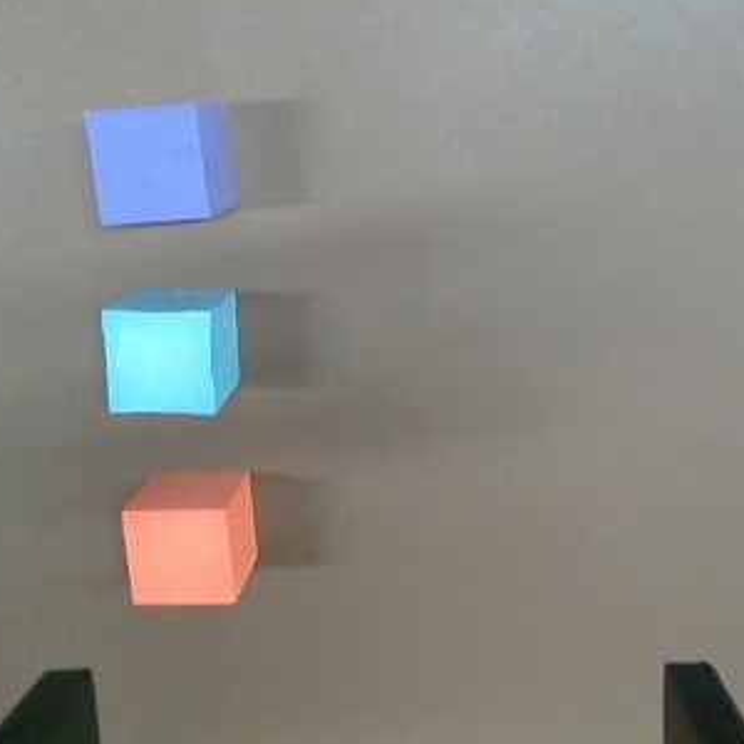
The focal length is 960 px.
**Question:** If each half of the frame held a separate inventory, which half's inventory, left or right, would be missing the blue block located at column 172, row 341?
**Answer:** Right.

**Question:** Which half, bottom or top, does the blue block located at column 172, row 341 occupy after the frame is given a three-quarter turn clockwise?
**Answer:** Bottom.

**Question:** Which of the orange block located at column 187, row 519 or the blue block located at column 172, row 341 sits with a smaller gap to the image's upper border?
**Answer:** The blue block.

